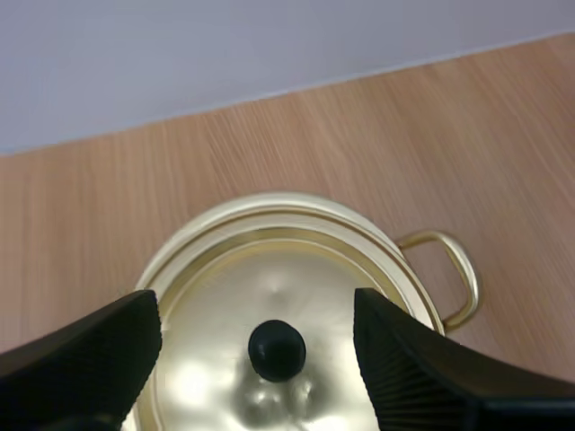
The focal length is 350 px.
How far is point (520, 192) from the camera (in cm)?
29.0
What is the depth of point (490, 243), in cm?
27.3
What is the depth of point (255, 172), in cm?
30.0
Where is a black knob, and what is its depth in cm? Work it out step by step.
Pixel: (276, 349)
Edge pixels: (277, 320), (277, 382)
Apparent span = 382 - 320 = 62 px
Actual span: about 2.6 cm
Distance from the camera = focal length * actual span / apparent span = 350 * 2.6 / 62 = 14.7 cm
